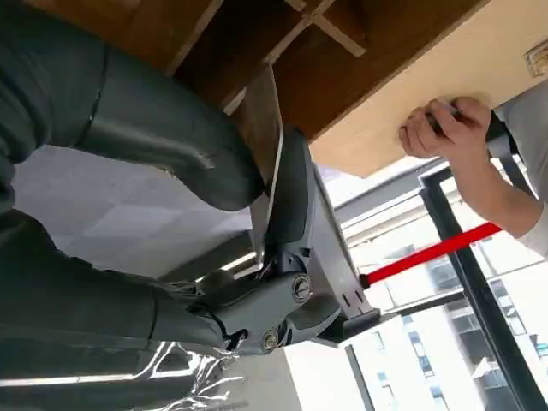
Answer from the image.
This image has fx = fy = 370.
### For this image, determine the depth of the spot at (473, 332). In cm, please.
approximately 329.1 cm

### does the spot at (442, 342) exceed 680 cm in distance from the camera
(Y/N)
N

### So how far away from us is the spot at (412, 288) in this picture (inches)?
approximately 144.1 in

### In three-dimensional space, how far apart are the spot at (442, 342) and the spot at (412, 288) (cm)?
approximately 54.9 cm

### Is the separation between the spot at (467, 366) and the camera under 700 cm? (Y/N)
Y

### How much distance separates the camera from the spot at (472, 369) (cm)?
approximately 328.0 cm

